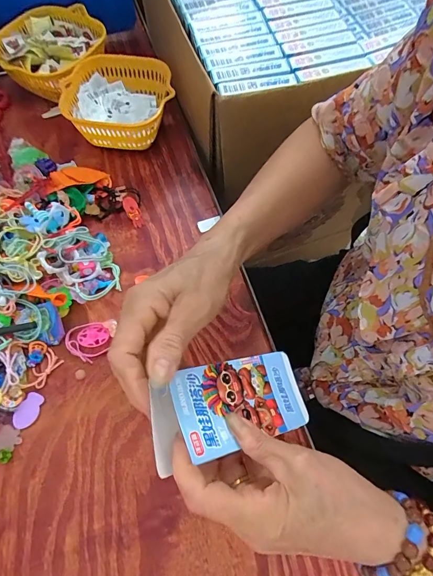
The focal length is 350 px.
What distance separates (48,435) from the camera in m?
0.332

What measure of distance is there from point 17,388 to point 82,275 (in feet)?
0.452

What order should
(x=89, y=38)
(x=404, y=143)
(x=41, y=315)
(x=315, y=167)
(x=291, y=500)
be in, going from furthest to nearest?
(x=89, y=38), (x=41, y=315), (x=315, y=167), (x=404, y=143), (x=291, y=500)

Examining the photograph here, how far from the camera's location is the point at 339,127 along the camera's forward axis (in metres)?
0.336

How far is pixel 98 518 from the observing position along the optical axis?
0.300 m

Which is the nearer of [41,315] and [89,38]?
[41,315]

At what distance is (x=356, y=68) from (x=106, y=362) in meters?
0.446

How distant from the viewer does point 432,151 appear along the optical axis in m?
0.225

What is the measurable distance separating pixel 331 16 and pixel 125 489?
0.587 meters

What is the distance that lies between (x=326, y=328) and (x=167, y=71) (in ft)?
1.306

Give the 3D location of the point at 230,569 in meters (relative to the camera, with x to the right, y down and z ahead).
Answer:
(0.012, 0.244, 0.283)

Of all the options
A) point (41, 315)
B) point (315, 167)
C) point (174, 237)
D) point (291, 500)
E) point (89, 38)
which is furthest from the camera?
point (89, 38)

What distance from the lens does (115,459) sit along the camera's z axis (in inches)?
12.68

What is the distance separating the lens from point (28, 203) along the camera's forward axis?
1.391 ft

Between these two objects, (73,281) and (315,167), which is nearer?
(315,167)

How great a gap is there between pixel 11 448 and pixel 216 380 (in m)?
0.226

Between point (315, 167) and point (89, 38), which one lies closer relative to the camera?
point (315, 167)

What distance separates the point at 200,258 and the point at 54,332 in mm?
212

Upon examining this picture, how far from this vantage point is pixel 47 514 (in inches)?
11.78

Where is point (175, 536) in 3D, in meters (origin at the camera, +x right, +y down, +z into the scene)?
(-0.037, 0.222, 0.294)

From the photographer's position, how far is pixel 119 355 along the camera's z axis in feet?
0.732

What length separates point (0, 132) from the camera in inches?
20.95

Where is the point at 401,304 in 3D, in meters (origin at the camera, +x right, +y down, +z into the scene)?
(0.145, 0.014, 0.273)
